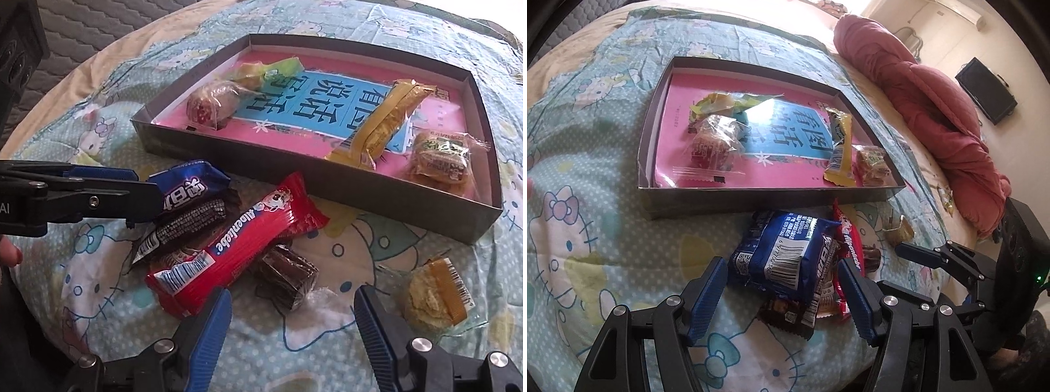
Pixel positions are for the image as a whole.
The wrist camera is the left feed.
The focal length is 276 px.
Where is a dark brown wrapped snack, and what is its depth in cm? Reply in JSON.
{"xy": [286, 273], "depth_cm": 13.9}
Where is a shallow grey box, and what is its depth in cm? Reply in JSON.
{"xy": [311, 176], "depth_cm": 17.5}
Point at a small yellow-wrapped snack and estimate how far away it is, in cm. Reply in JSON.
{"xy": [437, 297], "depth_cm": 12.2}
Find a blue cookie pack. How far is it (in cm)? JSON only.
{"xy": [191, 185], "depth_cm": 15.2}
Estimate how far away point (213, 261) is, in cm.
13.5
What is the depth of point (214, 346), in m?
0.09
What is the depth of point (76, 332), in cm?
13.6
